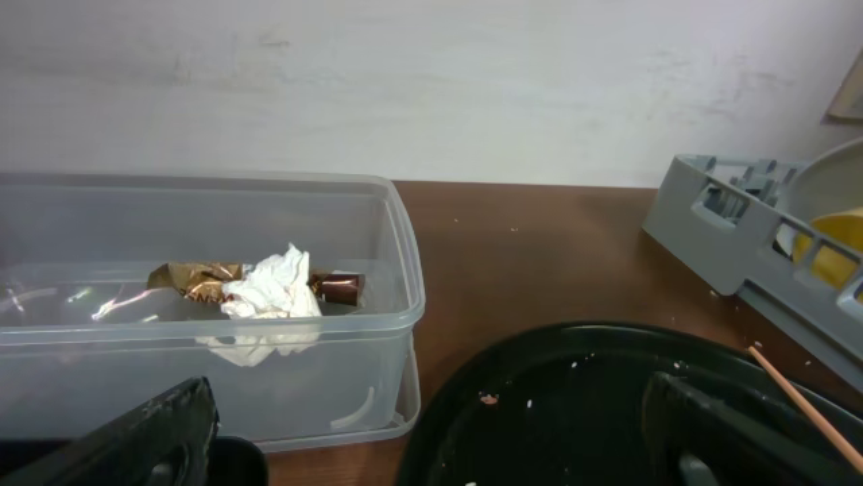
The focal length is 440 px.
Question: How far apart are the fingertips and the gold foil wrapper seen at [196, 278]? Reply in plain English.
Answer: Roughly 30.5 cm.

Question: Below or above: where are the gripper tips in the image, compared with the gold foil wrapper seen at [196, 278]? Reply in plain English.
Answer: In the image, the gripper tips are below the gold foil wrapper seen at [196, 278].

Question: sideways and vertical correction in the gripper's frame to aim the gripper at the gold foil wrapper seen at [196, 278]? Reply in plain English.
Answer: Move 18.4 cm left and 10.2 cm down.

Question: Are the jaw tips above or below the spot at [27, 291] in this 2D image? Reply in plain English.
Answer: The jaw tips appear below the spot at [27, 291] in the 2D image.

